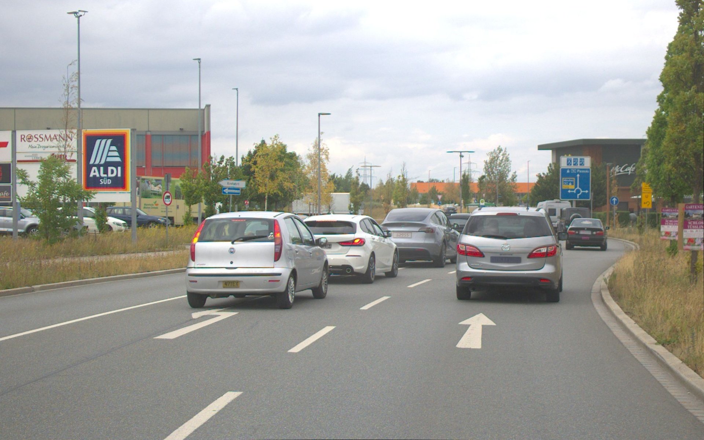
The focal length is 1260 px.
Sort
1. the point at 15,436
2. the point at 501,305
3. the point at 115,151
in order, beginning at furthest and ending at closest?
the point at 115,151 → the point at 501,305 → the point at 15,436

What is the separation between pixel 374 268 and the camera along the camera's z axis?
1006 inches

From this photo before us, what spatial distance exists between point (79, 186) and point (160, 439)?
110ft

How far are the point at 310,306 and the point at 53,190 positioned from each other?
873 inches

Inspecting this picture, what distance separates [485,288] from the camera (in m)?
20.6

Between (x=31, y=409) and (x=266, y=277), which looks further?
(x=266, y=277)

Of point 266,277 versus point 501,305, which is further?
point 501,305

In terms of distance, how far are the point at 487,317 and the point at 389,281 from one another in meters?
8.89

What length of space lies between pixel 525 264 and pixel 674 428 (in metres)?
11.2

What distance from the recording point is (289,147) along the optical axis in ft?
218

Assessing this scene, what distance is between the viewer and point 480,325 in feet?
55.6

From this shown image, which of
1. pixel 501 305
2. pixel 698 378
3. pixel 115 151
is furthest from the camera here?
pixel 115 151

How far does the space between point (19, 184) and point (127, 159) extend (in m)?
4.68

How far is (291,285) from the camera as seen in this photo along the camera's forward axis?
60.8ft

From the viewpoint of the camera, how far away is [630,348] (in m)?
14.3

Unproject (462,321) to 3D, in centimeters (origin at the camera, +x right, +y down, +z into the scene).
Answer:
(157, 146, 1754)

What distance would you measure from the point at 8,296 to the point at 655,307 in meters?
11.8

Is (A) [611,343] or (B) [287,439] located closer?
(B) [287,439]

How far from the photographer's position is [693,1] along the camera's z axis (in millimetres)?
23111

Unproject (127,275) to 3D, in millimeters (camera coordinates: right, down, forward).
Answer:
(-5257, 1405, 29778)

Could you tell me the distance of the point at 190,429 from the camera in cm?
851

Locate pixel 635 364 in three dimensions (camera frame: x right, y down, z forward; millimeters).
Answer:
(2893, 1498, 12693)

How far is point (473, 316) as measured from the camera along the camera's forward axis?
1836cm
